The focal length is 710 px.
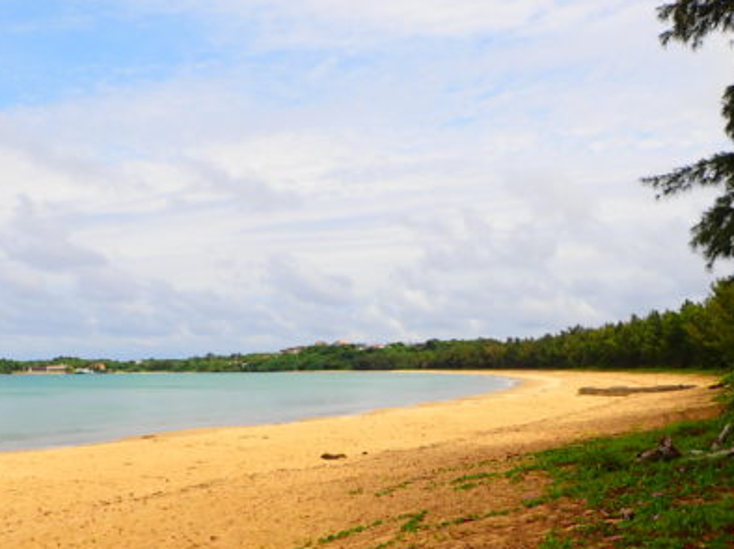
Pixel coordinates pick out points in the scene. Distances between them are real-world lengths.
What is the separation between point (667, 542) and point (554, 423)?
1425cm

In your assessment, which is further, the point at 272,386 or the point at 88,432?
the point at 272,386

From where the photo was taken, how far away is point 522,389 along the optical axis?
4666cm

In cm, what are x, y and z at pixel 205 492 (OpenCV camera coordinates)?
(-277, 379, 1239)

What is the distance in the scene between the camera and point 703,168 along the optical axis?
1213cm

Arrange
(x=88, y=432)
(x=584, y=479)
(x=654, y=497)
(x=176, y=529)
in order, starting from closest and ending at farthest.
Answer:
(x=654, y=497) → (x=584, y=479) → (x=176, y=529) → (x=88, y=432)

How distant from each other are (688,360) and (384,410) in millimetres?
33465

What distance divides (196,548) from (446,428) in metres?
14.2

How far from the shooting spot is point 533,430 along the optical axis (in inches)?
673

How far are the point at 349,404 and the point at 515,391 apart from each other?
10.9m

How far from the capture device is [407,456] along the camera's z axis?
566 inches

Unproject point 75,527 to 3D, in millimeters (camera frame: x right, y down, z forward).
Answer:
(-4289, 3775, 10733)

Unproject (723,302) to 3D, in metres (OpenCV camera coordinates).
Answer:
(13.39, 1.05, 25.69)

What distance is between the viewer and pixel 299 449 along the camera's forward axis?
18.8m

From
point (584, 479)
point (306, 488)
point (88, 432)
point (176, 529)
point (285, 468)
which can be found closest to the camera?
point (584, 479)

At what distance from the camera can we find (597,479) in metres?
8.06

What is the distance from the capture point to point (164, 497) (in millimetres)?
12346

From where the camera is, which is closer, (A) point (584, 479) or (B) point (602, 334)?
(A) point (584, 479)

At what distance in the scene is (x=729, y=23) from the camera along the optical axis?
13.7m

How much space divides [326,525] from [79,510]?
5421 millimetres

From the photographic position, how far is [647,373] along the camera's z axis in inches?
2267

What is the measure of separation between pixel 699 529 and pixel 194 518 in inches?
291

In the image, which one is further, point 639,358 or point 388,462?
point 639,358
